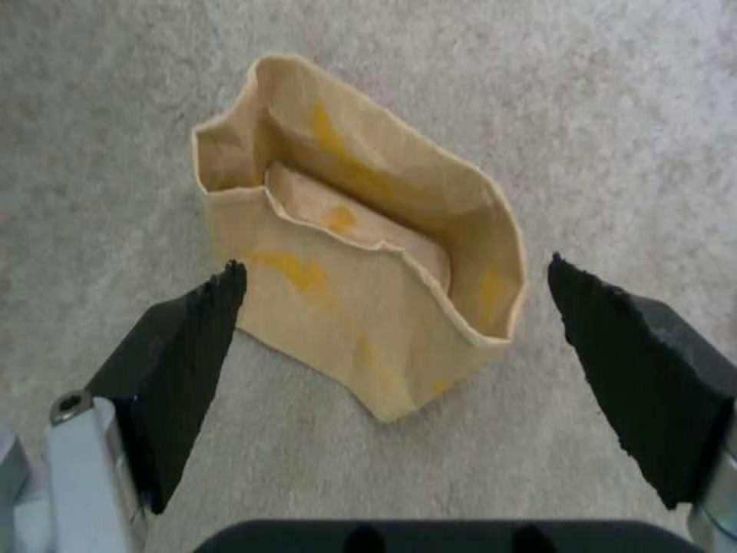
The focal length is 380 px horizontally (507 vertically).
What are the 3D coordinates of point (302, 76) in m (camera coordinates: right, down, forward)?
(-0.036, -0.082, 0.203)

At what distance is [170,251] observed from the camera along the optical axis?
24.5 centimetres

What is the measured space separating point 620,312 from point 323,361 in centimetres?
16.9

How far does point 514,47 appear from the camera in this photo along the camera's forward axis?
299 millimetres

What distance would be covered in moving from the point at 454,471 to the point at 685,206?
23.3cm

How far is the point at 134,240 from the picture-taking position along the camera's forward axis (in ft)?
0.803

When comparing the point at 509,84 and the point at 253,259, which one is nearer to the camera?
the point at 253,259

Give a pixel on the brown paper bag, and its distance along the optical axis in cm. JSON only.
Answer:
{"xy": [361, 253], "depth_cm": 20.7}

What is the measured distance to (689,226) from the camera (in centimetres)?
27.9

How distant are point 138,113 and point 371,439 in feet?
0.764

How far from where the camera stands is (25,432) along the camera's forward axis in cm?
21.7

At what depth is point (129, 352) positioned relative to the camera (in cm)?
8.0

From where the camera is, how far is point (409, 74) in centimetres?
28.6

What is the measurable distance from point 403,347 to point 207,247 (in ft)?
0.455

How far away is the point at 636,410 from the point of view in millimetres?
89

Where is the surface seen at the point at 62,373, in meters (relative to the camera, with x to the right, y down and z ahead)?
(-0.185, 0.043, 0.224)

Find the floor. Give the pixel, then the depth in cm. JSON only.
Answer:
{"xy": [614, 115], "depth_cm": 29.3}

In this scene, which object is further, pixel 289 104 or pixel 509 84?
pixel 509 84
